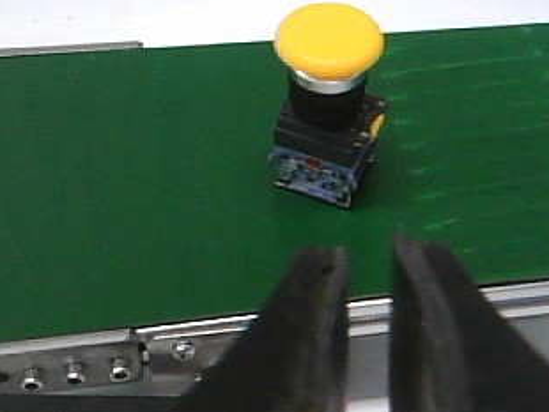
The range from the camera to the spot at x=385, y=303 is 0.32m.
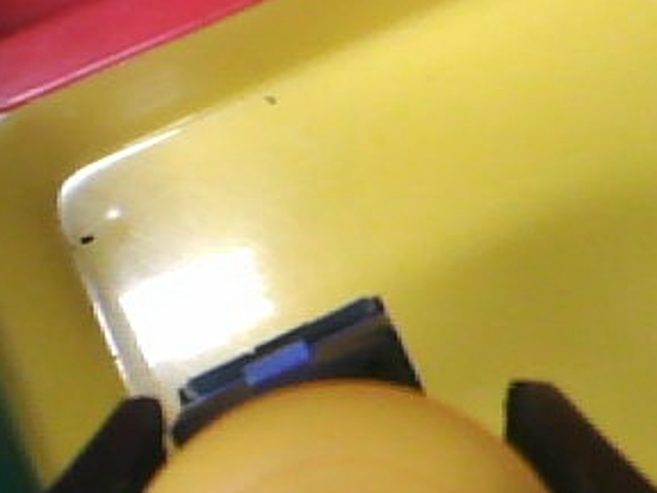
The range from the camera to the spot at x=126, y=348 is 0.25m.
